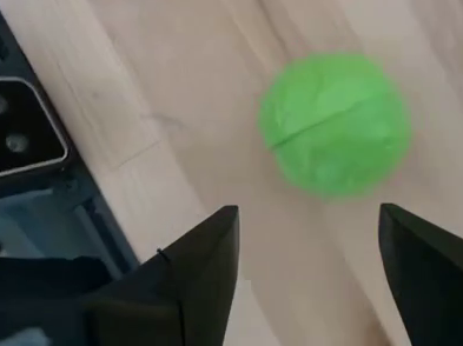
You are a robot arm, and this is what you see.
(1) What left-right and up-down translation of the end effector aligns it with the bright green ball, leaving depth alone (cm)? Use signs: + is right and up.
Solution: [+0.8, +2.6]
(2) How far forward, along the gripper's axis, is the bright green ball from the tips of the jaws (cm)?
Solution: 1.6
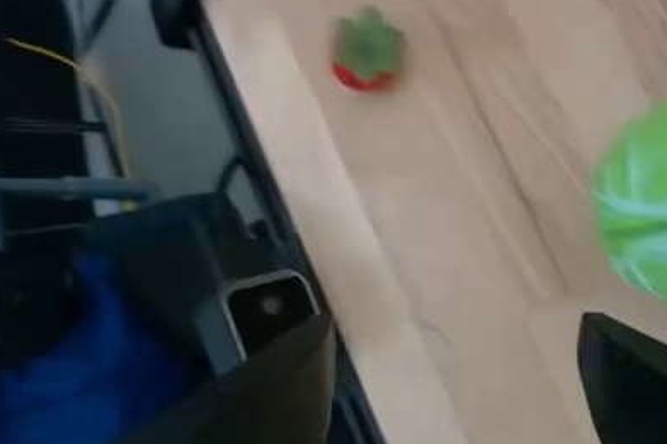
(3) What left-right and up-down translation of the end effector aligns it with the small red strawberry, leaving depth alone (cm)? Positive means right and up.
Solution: [-2.3, +5.5]
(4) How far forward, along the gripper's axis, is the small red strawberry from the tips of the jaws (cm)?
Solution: 12.5
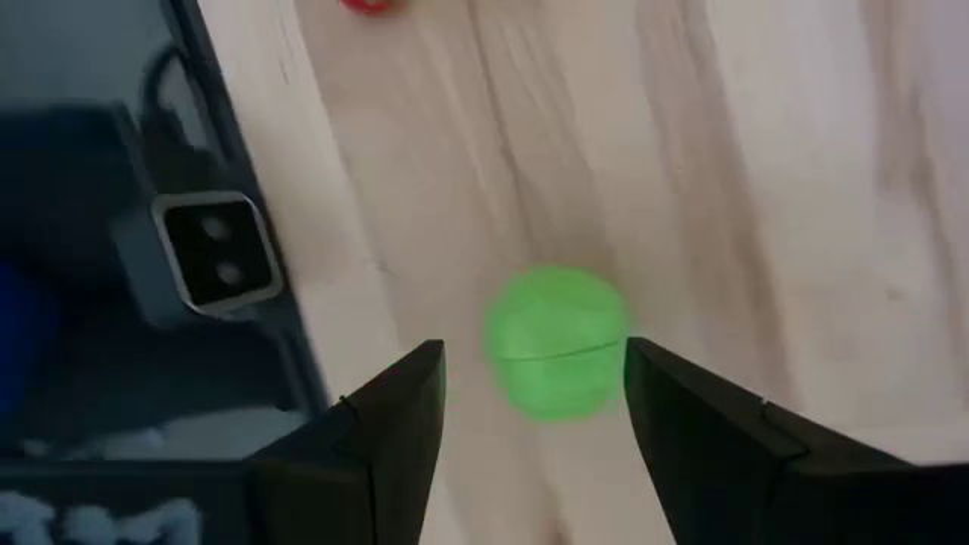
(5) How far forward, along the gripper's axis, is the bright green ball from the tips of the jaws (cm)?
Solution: 3.4
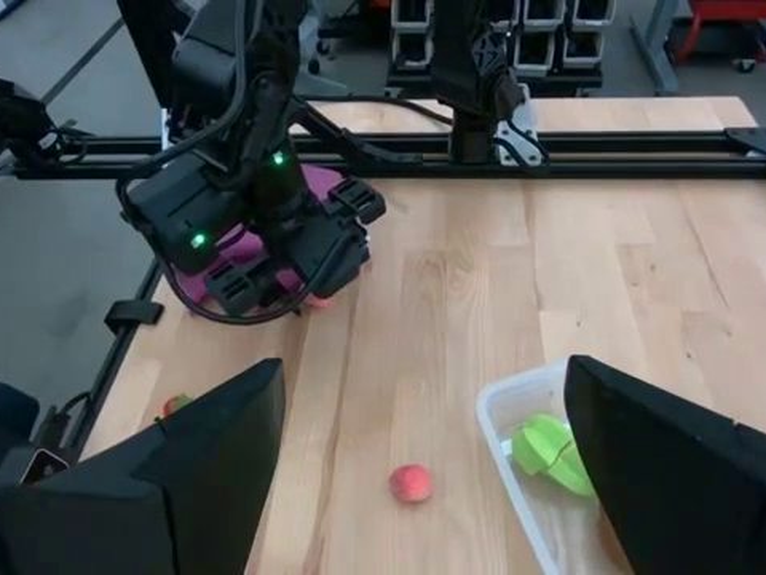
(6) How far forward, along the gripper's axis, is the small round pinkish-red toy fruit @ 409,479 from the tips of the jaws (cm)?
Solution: 23.3
